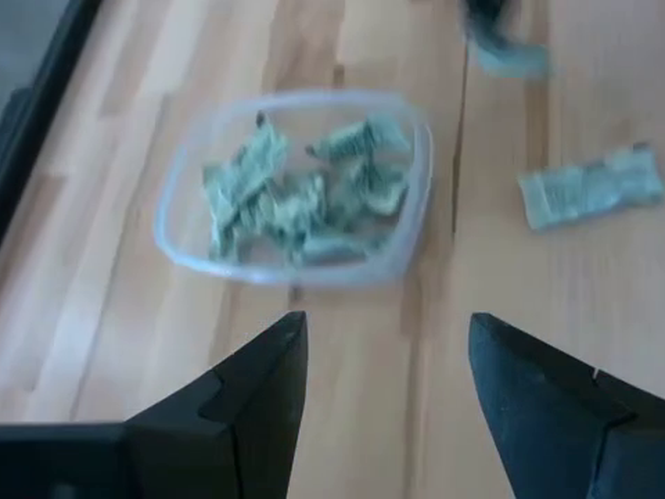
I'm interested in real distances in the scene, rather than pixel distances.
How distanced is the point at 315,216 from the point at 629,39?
0.602 feet

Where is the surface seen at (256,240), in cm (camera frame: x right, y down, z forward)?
(-4.3, -0.5, 25.7)

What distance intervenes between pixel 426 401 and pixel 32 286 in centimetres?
29.7

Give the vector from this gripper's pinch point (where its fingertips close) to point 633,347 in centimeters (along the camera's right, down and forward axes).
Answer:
(10.7, 1.9, 6.6)

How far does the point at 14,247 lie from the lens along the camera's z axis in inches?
14.09

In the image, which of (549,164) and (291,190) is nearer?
(549,164)

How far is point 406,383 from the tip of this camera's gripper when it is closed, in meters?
0.107

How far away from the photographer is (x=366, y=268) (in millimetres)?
197

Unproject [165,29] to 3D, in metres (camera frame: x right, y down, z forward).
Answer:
(-0.141, -0.186, 0.384)

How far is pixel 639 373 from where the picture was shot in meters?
0.171

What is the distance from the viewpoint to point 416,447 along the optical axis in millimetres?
194

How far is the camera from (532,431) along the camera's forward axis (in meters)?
0.075

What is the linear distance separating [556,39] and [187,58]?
0.874 feet

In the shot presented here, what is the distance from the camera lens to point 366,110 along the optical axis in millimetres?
272

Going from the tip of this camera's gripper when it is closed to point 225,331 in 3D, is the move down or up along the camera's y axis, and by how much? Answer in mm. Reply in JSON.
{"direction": "down", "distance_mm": 26}

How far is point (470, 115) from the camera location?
0.793 ft

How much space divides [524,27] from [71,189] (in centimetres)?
33.9

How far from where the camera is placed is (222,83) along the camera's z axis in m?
0.331

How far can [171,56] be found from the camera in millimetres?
367

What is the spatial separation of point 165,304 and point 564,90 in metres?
0.255

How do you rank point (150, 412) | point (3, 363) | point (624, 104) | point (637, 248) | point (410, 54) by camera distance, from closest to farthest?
point (150, 412)
point (637, 248)
point (624, 104)
point (410, 54)
point (3, 363)

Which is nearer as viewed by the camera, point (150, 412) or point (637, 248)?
point (150, 412)

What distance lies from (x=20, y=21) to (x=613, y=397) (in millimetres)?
3214

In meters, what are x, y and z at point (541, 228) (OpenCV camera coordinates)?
(0.097, -0.010, 0.205)

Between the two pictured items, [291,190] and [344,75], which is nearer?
[291,190]

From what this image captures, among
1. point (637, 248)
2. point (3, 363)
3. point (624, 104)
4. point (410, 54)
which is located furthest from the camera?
point (3, 363)

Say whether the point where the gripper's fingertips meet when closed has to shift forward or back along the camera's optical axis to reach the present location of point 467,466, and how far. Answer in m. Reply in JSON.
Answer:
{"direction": "forward", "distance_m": 0.075}
